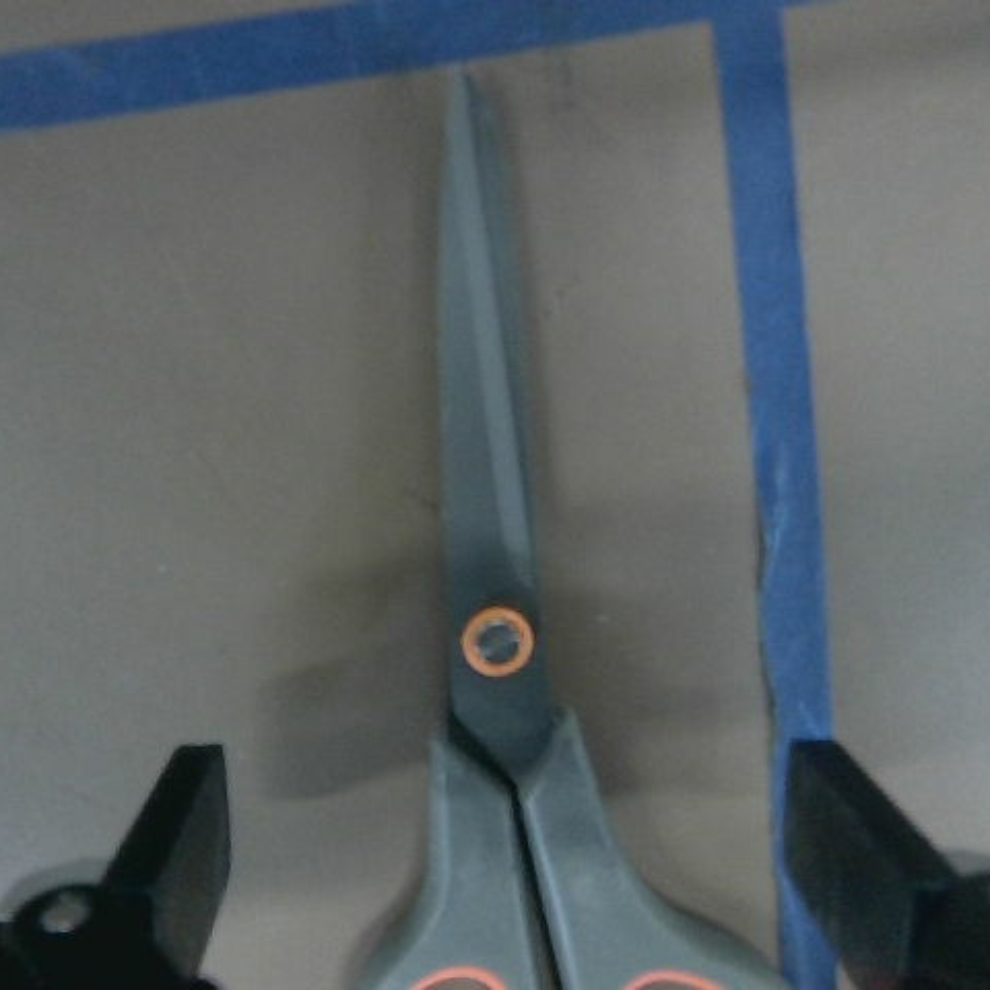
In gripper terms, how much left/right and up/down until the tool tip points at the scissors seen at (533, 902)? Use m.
0.005 m right, 0.007 m down

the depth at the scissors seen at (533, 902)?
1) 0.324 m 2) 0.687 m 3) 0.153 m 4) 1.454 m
3

